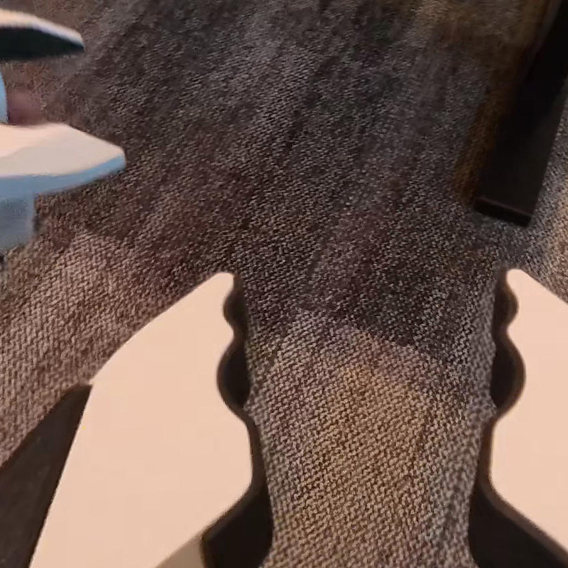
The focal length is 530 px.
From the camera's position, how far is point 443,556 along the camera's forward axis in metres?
0.522

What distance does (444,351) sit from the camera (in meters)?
0.624

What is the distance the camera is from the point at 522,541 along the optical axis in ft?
0.204

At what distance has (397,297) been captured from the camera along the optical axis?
26.23 inches

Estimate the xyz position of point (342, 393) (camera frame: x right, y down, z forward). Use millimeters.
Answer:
(74, 131, 616)

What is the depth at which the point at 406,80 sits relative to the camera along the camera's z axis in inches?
32.99

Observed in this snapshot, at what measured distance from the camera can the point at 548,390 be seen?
0.268 ft

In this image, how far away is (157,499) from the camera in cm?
7.3

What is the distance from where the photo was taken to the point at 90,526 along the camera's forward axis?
7.1cm

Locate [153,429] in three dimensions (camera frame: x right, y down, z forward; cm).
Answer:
(-1.9, 2.3, 8.5)

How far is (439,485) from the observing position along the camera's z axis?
554 millimetres
